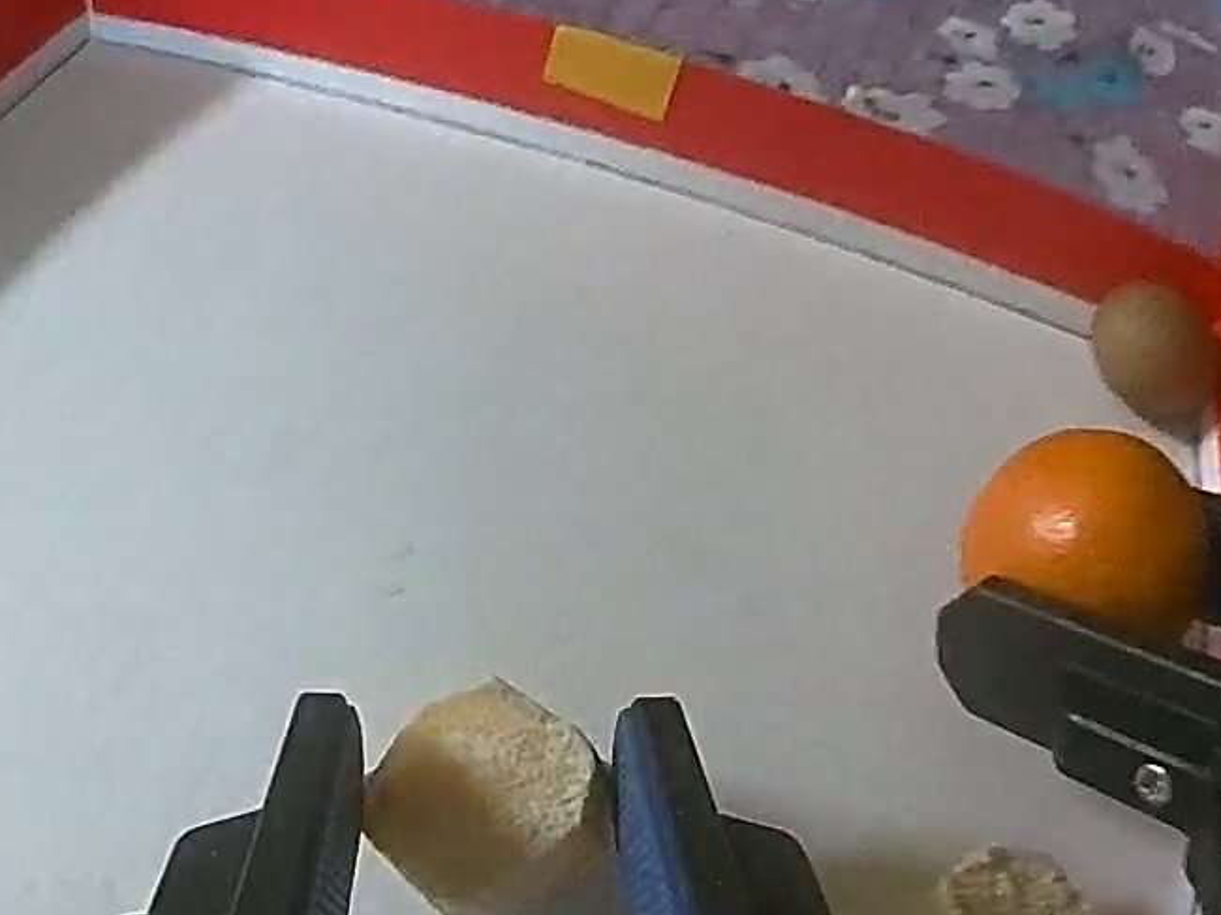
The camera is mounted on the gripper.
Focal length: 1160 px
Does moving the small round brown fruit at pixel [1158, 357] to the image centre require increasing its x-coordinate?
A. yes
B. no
B
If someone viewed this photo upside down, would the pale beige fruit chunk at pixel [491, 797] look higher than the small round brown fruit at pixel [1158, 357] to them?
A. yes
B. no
A
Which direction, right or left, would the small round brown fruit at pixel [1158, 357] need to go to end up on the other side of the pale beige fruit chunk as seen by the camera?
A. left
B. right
A
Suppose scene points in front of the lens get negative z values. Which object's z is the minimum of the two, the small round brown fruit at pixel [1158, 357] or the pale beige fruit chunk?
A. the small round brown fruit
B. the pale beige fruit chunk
A
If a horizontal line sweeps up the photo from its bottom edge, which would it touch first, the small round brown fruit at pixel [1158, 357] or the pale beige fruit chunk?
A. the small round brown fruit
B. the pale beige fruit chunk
B
